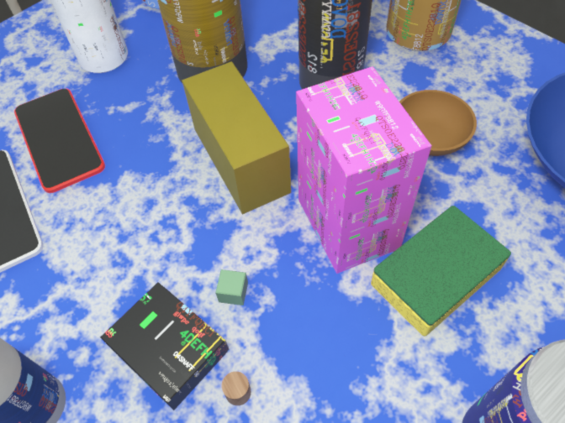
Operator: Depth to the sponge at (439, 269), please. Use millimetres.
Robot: 470 millimeters.
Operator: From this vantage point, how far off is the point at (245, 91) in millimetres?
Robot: 533 millimeters.
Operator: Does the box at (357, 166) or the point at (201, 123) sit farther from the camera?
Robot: The point at (201, 123).
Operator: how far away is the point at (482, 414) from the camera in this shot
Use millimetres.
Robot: 370 millimeters.
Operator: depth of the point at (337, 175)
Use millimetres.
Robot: 398 millimeters.
